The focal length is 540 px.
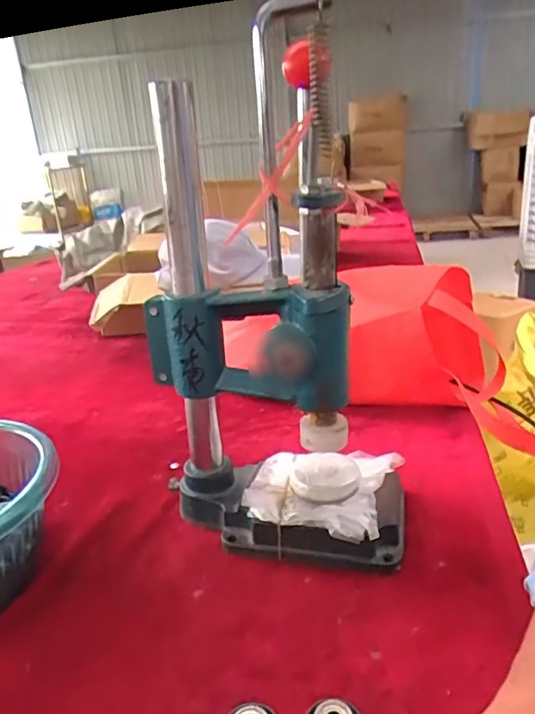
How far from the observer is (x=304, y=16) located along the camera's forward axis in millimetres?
397

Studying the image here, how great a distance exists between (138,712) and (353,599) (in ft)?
0.526

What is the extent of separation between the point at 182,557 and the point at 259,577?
70 millimetres

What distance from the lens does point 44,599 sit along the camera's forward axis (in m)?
0.395

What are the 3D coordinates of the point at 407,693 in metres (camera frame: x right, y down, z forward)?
(0.083, 0.200, 0.314)

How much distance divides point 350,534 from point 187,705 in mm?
161

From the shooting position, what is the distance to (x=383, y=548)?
41.4 centimetres

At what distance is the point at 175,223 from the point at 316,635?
307mm

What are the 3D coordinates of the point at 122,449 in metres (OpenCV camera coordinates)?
(-0.165, 0.105, 0.610)

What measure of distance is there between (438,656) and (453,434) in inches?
12.08

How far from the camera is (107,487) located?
53.2cm

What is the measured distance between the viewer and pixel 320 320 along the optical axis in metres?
0.376

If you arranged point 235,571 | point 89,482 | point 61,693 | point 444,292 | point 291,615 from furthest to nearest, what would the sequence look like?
point 444,292 → point 89,482 → point 235,571 → point 291,615 → point 61,693

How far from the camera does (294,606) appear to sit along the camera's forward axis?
38.3cm

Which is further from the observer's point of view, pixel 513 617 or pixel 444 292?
pixel 444 292

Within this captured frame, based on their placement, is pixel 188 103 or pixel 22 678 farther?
pixel 188 103

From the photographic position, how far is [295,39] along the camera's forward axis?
40.2 cm

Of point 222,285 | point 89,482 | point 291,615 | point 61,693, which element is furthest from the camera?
point 222,285

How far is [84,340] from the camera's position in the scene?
1.006 m

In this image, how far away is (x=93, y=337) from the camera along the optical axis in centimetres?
101.6

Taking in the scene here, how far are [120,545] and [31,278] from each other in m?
1.339

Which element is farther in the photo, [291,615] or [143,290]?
[143,290]

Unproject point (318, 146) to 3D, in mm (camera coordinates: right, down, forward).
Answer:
(33, -135, 349)
